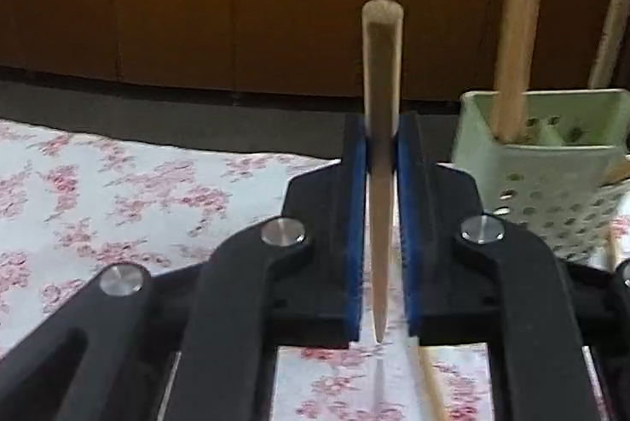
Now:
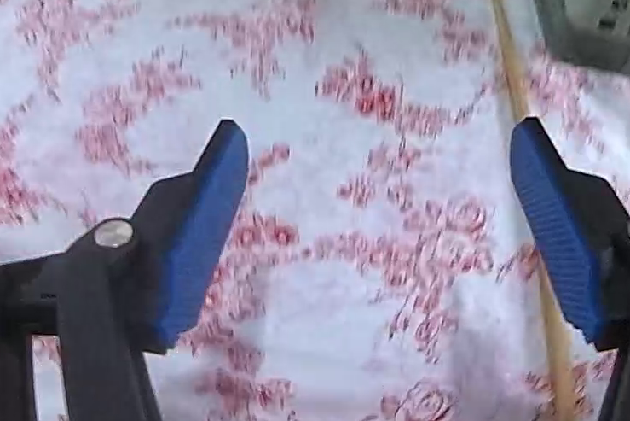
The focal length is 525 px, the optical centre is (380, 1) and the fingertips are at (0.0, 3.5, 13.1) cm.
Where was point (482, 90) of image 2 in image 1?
[391, 329]
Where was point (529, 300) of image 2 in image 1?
out of view
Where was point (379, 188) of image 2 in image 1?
[323, 406]
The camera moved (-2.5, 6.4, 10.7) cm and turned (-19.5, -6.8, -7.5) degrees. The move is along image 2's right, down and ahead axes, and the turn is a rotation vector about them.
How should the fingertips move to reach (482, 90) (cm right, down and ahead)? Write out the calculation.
Match in image 1: (391, 329)
Lens distortion: too large to triangulate
Depth ~ 24.8 cm
Right of the camera = (x - centre x) * depth / focal length = (482 - 380) * 24.8 / 525 = 4.8 cm
Down from the camera = (y - centre y) * depth / focal length = (90 - 1) * 24.8 / 525 = 4.2 cm
From the fingertips = (right, down, depth) - fingertips = (4.8, 4.2, 24.8) - (0.0, 3.5, 13.1) = (4.8, 0.7, 11.7) cm
Between the fingers? no
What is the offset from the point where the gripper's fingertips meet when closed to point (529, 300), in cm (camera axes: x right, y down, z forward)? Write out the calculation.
Match in image 1: out of view, so can't triangulate
Depth ~ 17.2 cm
Right of the camera ~ 5.7 cm
Down from the camera ~ 11.5 cm
From the fingertips = (right, down, depth) - fingertips = (5.7, 11.5, 17.2) - (0.0, 3.5, 13.1) = (5.7, 8.0, 4.1) cm
Between the fingers? no
